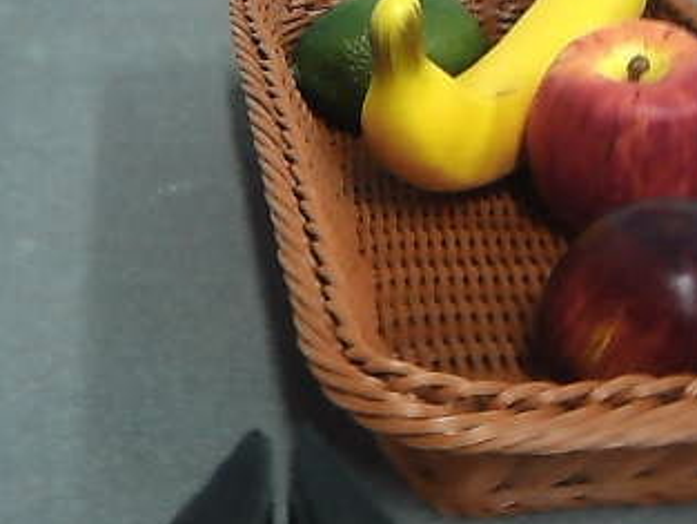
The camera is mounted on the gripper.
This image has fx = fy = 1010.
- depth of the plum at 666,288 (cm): 25.9
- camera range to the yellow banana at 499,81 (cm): 37.8
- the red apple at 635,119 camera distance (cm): 32.5
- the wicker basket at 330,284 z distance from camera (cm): 25.3
